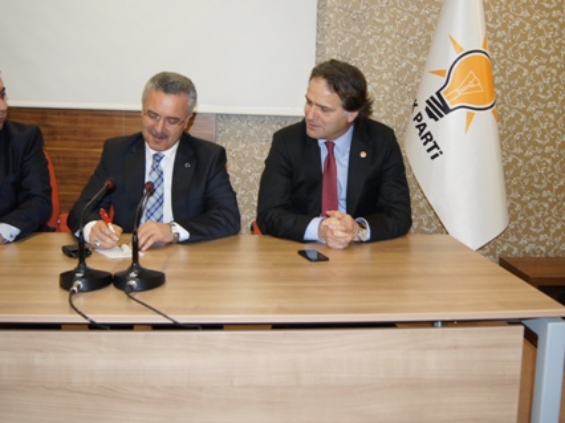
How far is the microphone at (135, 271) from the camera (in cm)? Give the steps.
Edge pixels: (144, 184), (157, 287)
Actual span across the view: about 26.0 cm
Apparent span = sqrt((157 - 144)^2 + (287 - 184)^2) = 104 px
Focal length: about 640 px
Distance from the camera = focal length * actual span / apparent span = 640 * 26.0 / 104 = 160.0 cm
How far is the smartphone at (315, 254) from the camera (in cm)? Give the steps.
Edge pixels: (298, 253), (327, 256)
Actual span across the view: about 9.0 cm
Apparent span = sqrt((327 - 298)^2 + (256 - 253)^2) = 29 px
Distance from the camera = focal length * actual span / apparent span = 640 * 9.0 / 29 = 198.6 cm
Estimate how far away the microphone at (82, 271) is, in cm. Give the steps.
Edge pixels: (104, 182), (102, 288)
Actual span across the view: about 26.4 cm
Apparent span = sqrt((104 - 102)^2 + (288 - 182)^2) = 106 px
Distance from the camera = focal length * actual span / apparent span = 640 * 26.4 / 106 = 159.4 cm
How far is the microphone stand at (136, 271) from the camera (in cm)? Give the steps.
Edge pixels: (146, 182), (159, 286)
Actual span across the view: about 26.2 cm
Apparent span = sqrt((159 - 146)^2 + (286 - 182)^2) = 105 px
Distance from the camera = focal length * actual span / apparent span = 640 * 26.2 / 105 = 159.7 cm
